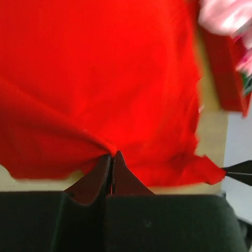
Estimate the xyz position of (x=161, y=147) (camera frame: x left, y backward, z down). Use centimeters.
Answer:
(-6.5, -39.2, 4.0)

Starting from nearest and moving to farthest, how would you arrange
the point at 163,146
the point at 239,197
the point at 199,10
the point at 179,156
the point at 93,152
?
the point at 93,152
the point at 163,146
the point at 179,156
the point at 199,10
the point at 239,197

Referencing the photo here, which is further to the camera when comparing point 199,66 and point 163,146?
point 199,66

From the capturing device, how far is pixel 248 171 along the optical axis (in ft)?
1.226

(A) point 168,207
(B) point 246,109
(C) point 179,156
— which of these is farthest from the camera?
(B) point 246,109

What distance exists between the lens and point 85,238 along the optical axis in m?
0.055

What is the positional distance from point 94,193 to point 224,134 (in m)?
0.803

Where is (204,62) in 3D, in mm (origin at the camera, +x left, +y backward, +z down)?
(-213, -575, -172)

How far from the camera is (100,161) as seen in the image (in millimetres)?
120

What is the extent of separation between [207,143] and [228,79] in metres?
0.194

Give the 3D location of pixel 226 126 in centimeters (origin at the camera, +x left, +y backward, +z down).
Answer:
(-37.6, -79.5, 0.0)

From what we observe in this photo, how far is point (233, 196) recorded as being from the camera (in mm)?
826

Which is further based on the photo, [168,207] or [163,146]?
[163,146]

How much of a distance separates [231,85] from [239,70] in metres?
0.055

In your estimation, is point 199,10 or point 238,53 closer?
point 199,10

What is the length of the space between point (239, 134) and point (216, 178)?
0.497 m

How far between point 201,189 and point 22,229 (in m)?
0.690

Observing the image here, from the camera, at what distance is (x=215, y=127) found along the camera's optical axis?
2.259ft

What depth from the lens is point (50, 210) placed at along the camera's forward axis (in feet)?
0.105

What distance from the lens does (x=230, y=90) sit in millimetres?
638

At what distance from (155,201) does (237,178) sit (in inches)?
16.18

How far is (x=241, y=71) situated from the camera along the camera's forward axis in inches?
22.97

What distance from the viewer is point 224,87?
641 mm
